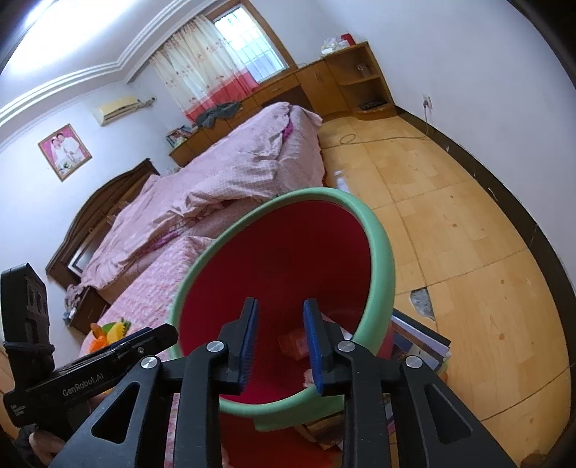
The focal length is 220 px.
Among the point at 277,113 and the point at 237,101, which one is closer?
the point at 277,113

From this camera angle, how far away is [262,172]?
2.234 ft

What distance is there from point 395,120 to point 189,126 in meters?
3.09

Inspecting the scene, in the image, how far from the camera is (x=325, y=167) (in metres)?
1.64

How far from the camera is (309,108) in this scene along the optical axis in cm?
249.2

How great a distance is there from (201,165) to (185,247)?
1.30m

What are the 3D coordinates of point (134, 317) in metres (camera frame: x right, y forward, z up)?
(-0.283, 0.341, -0.136)

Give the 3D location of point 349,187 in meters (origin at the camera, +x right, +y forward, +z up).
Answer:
(0.405, 1.297, 0.366)

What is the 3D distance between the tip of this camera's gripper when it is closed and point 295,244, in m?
0.19

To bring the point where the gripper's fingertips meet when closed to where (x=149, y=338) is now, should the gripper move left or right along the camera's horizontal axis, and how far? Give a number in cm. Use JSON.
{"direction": "left", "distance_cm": 10.1}

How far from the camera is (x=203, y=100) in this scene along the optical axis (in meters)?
2.74

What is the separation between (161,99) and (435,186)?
3978mm

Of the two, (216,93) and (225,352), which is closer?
(225,352)

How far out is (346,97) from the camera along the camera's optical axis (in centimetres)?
200.8

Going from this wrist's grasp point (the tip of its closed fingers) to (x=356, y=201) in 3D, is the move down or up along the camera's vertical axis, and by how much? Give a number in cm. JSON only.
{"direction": "up", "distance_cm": 7.7}

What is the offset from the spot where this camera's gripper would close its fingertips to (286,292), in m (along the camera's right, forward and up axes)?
(0.004, 0.236, -0.040)

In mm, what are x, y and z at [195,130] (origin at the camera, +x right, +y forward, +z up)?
(-1354, 2926, 1795)

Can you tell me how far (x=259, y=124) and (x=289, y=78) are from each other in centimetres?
159.7

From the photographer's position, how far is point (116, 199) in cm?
206.9

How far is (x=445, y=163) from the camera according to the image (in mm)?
977

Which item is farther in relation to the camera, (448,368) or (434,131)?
(434,131)

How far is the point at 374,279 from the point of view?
14.0cm

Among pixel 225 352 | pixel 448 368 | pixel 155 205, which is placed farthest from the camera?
pixel 155 205

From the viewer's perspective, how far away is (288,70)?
7.893ft

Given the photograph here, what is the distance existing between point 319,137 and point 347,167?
0.94 metres

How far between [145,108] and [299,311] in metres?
4.12

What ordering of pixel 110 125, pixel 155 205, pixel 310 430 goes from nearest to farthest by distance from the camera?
pixel 310 430
pixel 155 205
pixel 110 125
